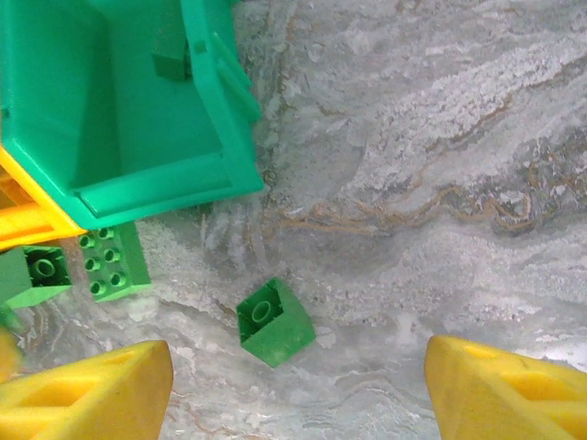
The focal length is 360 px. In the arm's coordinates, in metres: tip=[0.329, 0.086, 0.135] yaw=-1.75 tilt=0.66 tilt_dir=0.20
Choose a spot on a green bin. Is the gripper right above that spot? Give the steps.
Green bin: at (120, 110)
Going straight down, the gripper lands at: (355, 313)
Offset right in the picture: about -0.163 m
Offset up in the picture: about 0.145 m
Picture right, in the arm's axes = (cos(yaw), sin(yaw)) = (cos(-1.75), sin(-1.75)) = (-0.178, -0.984)
Picture up, in the arm's axes = (-sin(yaw), cos(yaw)) = (0.984, -0.178)
Move = offset right * picture right + offset up * picture up = -0.163 * (-0.178, -0.984) + 0.145 * (0.984, -0.178) = (0.172, 0.135) m
New position = tip + move = (0.329, 0.086) + (0.172, 0.135) = (0.501, 0.221) m
Distance to move = sqrt(0.172^2 + 0.135^2) = 0.219 m
Lined up (within 0.02 m)? 0.219 >= 0.02, so no
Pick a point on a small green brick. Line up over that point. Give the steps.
Small green brick: at (276, 323)
Going straight down, the gripper lands at: (355, 313)
Offset right in the picture: about -0.037 m
Offset up in the picture: about -0.002 m
Picture right, in the arm's axes = (cos(yaw), sin(yaw)) = (cos(-1.75), sin(-1.75)) = (-0.178, -0.984)
Picture up, in the arm's axes = (-sin(yaw), cos(yaw)) = (0.984, -0.178)
Move = offset right * picture right + offset up * picture up = -0.037 * (-0.178, -0.984) + (-0.002) * (0.984, -0.178) = (0.005, 0.037) m
New position = tip + move = (0.329, 0.086) + (0.005, 0.037) = (0.334, 0.123) m
Distance to move = sqrt(0.005^2 + 0.037^2) = 0.037 m
Already lined up (within 0.02 m)? 0.037 >= 0.02, so no
